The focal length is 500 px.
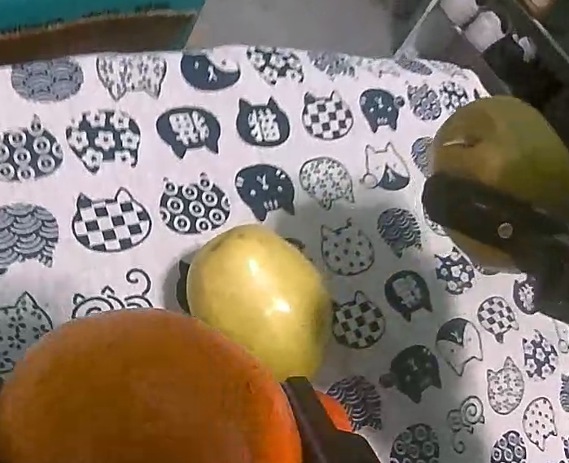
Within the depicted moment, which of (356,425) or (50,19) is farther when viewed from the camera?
(50,19)

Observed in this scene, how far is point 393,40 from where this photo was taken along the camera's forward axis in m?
1.32

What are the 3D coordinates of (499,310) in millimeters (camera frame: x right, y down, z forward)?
(167, 55, 354)

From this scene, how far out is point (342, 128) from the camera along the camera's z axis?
349 millimetres

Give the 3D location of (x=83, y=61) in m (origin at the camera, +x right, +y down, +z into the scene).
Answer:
(-0.109, -0.099, 0.256)

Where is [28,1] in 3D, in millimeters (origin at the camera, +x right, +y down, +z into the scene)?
(-188, -187, 326)

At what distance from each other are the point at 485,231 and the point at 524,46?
3.428ft

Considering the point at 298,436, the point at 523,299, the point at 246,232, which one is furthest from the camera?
the point at 523,299

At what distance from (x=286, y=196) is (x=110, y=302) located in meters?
0.13

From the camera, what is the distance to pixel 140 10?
0.42m

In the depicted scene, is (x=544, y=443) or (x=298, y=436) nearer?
(x=298, y=436)

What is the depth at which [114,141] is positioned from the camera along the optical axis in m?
0.26

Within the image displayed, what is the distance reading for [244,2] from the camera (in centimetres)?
108.7

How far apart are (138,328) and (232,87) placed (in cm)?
24.2

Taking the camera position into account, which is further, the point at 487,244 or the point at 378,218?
the point at 378,218

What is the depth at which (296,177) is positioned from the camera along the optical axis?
0.32m

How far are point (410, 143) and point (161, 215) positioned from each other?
0.22 meters

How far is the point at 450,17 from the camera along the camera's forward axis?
1.09m

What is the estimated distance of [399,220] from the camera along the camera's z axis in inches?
13.82

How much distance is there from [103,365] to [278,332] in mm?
126

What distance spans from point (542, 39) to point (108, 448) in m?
1.16

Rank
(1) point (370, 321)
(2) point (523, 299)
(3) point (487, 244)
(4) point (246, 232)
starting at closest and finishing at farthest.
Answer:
1. (3) point (487, 244)
2. (4) point (246, 232)
3. (1) point (370, 321)
4. (2) point (523, 299)

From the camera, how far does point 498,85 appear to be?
3.436 feet
